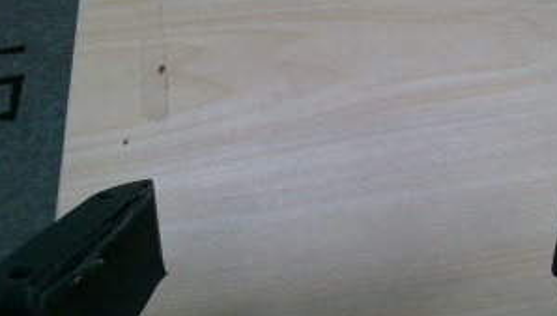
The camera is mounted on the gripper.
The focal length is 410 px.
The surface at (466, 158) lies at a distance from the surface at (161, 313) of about 111 mm.
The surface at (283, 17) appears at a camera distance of 170 mm.
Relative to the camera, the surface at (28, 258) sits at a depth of 64 mm.
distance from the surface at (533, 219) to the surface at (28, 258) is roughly 134 mm
